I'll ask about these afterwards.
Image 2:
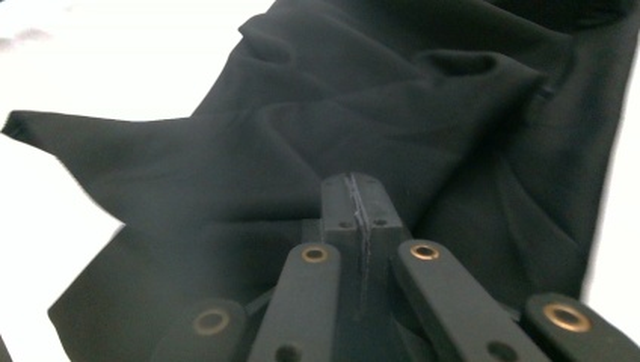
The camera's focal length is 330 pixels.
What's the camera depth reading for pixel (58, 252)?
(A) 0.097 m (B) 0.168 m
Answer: (B)
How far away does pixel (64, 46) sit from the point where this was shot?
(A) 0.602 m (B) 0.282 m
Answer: (B)
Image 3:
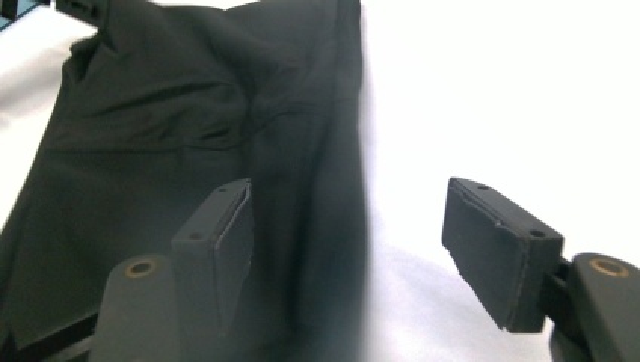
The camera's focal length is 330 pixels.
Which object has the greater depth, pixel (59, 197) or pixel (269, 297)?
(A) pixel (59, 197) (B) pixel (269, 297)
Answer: (A)
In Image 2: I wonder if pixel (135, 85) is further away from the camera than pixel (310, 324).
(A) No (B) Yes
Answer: (B)
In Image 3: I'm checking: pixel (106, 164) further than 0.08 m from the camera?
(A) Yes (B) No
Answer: (A)
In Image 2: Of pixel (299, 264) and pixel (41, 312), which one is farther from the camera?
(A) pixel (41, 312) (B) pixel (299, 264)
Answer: (A)
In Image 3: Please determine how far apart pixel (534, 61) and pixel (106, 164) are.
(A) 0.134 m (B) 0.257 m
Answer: (B)
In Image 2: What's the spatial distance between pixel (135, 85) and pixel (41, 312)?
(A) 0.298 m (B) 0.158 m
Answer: (B)
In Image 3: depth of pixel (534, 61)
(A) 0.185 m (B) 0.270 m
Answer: (A)
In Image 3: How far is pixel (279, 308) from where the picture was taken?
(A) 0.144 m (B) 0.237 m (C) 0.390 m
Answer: (A)
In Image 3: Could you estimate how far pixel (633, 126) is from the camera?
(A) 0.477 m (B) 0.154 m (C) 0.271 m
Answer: (B)
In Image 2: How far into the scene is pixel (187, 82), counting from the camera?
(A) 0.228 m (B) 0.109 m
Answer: (A)
